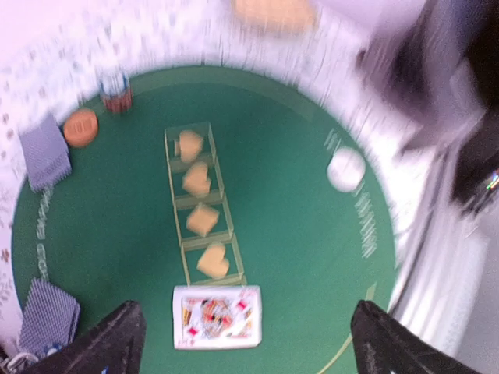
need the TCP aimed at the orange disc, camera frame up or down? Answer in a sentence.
It's up.
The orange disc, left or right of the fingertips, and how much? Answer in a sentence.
It comes to 21.5 centimetres to the left.
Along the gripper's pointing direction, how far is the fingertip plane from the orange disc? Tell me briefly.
The orange disc: 22.9 centimetres.
